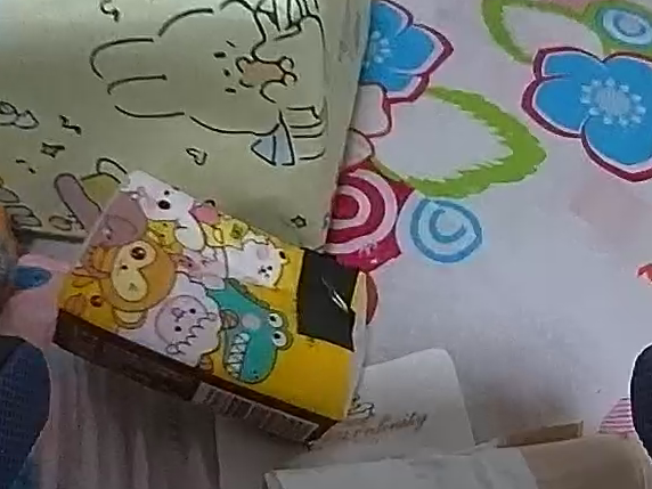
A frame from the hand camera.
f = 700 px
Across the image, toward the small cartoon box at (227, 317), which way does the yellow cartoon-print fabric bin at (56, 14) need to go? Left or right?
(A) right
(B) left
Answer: A
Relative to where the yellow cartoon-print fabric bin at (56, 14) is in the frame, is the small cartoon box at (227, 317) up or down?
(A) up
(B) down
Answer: B
